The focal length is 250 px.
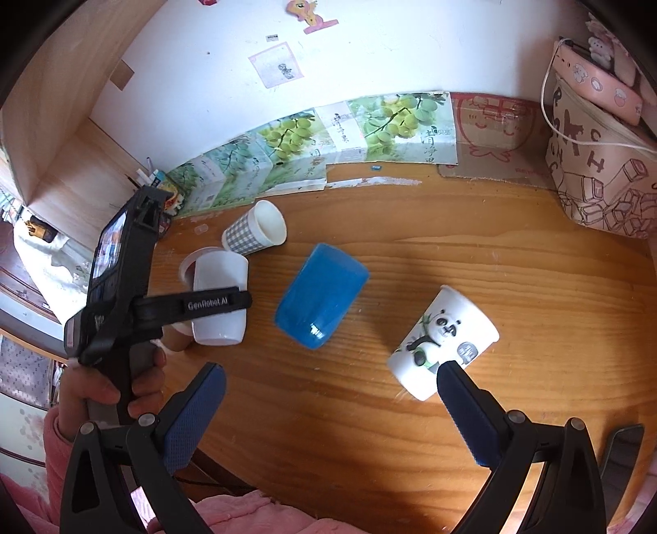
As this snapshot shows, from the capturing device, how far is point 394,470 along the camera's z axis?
0.202m

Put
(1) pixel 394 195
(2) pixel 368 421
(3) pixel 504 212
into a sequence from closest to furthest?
(2) pixel 368 421 → (3) pixel 504 212 → (1) pixel 394 195

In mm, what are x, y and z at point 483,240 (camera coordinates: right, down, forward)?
(179, -59, 259)

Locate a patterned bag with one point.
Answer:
(596, 173)

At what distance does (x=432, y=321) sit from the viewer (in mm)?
189

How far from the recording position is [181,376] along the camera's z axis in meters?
0.357

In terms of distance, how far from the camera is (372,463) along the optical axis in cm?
21.3

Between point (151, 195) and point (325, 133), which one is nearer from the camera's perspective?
point (151, 195)

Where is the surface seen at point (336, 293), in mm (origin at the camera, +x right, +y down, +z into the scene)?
(4, 4, 252)

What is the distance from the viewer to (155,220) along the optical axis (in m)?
0.137

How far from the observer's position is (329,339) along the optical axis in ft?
0.941

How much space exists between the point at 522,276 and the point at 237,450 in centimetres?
41.0

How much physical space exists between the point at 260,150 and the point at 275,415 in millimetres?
479

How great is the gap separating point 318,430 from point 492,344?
20.6cm

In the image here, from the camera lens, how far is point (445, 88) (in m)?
0.241

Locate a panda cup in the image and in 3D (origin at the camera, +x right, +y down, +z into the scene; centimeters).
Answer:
(442,343), at (8.5, 4.2, 18.1)

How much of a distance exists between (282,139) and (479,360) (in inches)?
18.79

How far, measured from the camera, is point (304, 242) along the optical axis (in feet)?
1.181

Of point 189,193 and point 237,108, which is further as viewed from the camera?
point 189,193
